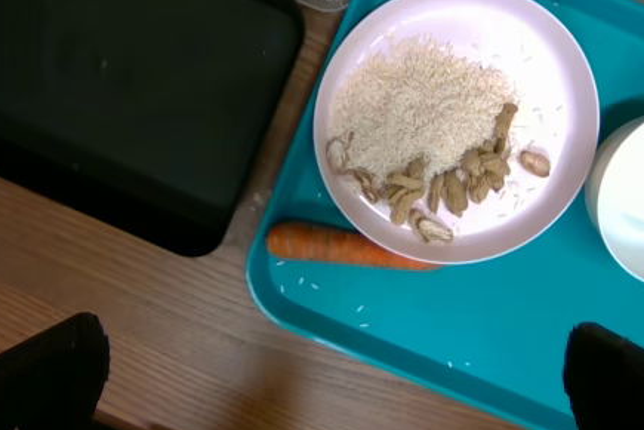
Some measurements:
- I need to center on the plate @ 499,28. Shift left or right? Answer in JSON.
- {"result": "right"}
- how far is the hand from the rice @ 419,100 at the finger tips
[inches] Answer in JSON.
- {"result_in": 9.9}
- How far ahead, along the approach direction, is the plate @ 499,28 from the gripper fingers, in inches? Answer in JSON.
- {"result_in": 9.9}
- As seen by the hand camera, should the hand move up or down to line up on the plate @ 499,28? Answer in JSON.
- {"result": "up"}
